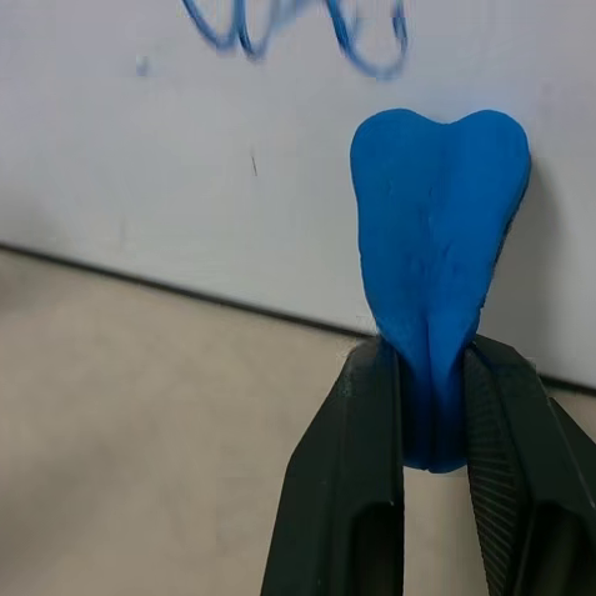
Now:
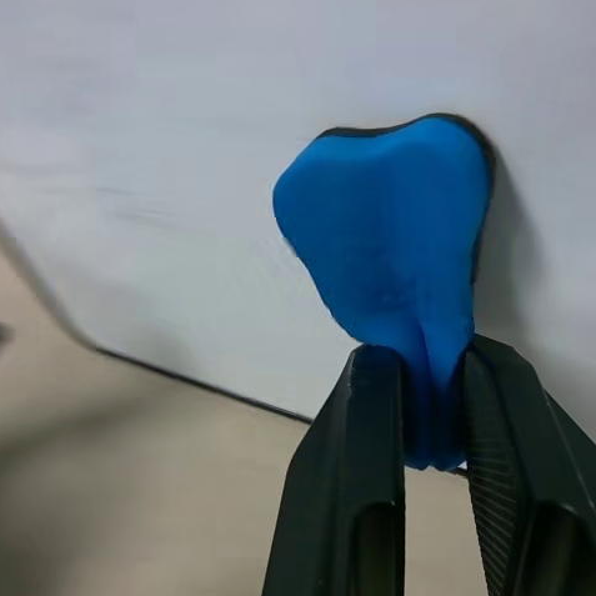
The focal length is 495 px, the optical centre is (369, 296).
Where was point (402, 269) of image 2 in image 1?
moved
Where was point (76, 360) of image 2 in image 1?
out of view
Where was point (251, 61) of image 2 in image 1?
out of view
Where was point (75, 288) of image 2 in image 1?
out of view
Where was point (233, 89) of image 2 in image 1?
out of view
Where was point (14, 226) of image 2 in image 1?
out of view
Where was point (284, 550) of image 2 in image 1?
on the gripper
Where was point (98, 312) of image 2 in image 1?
out of view
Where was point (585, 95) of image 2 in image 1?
out of view
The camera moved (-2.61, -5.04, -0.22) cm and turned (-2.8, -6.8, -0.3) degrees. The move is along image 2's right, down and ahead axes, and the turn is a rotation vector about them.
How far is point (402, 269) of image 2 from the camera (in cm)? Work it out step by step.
Same point in image 1: it moved, so can't triangulate
Estimated depth: about 8.6 cm
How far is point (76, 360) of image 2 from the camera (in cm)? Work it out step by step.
Same point in image 1: out of view, so can't triangulate
Estimated depth: about 19.7 cm
